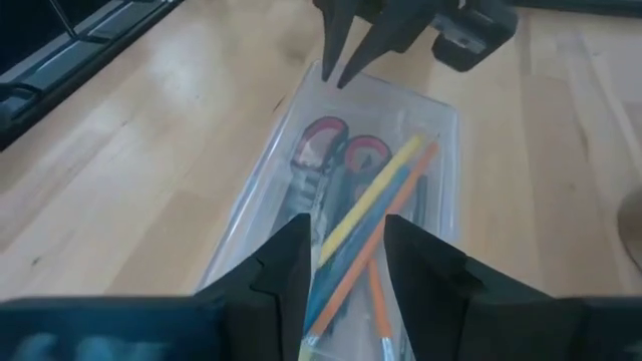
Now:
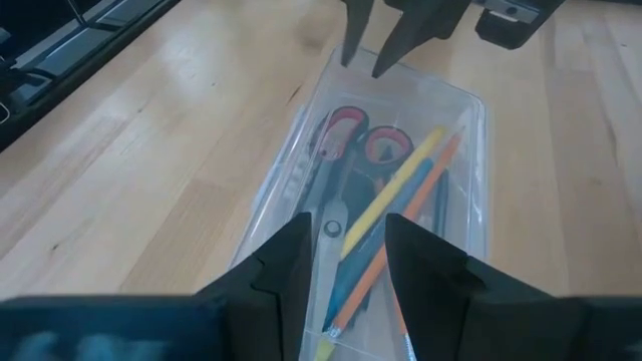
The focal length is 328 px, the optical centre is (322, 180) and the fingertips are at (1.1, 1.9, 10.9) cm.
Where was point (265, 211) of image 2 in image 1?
[238, 224]
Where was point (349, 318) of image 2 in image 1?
[326, 325]
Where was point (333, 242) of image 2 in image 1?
[313, 249]
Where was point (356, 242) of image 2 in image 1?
[334, 249]
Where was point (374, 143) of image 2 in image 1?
[354, 152]
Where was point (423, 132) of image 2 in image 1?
[401, 141]
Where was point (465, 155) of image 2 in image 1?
[441, 163]
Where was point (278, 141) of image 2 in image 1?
[259, 152]
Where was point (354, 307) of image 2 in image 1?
[332, 314]
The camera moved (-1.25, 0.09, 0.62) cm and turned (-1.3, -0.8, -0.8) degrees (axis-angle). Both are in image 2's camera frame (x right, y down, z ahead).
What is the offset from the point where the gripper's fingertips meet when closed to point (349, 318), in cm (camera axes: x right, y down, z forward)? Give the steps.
Same point in image 1: (326, 325)
Lens distortion: small
Without the rotation = (326, 325) rotated by (1.3, 0.8, 0.8) degrees = (329, 316)
Shift in x = 329 - 349 = -20 px
Pixels from centre = 329 - 322 = 7 px
Depth = (focal length * move right - pixels from centre * move ahead) / shift = (328 * (-1.25) - 7 * 0.62) / (-20) = (-410 - 4.34) / (-20) = -414.34 / (-20) = 20.7 cm
Right of the camera = (x - centre x) * depth / focal length = (349 - 322) * 20.7 / 328 = 1.7 cm
Down from the camera = (y - centre y) * depth / focal length = (318 - 180) * 20.7 / 328 = 8.7 cm
Offset = (right, down, depth) - fingertips = (1.7, 8.7, 20.7) - (1.1, 1.9, 10.9) = (0.6, 6.8, 9.8) cm
Between the fingers? no
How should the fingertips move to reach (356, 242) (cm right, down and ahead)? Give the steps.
Same point in image 1: (334, 249)
Lens distortion: small
Without the rotation = (334, 249) rotated by (1.3, 0.8, 0.8) degrees = (338, 241)
Shift in x = 338 - 356 = -18 px
Pixels from centre = 338 - 322 = 16 px
Depth = (focal length * move right - pixels from centre * move ahead) / shift = (328 * (-1.25) - 16 * 0.62) / (-18) = (-410 - 9.92) / (-18) = -419.92 / (-18) = 23.3 cm
Right of the camera = (x - centre x) * depth / focal length = (356 - 322) * 23.3 / 328 = 2.4 cm
Down from the camera = (y - centre y) * depth / focal length = (242 - 180) * 23.3 / 328 = 4.4 cm
Offset = (right, down, depth) - fingertips = (2.4, 4.4, 23.3) - (1.1, 1.9, 10.9) = (1.3, 2.5, 12.4) cm
Between the fingers? no
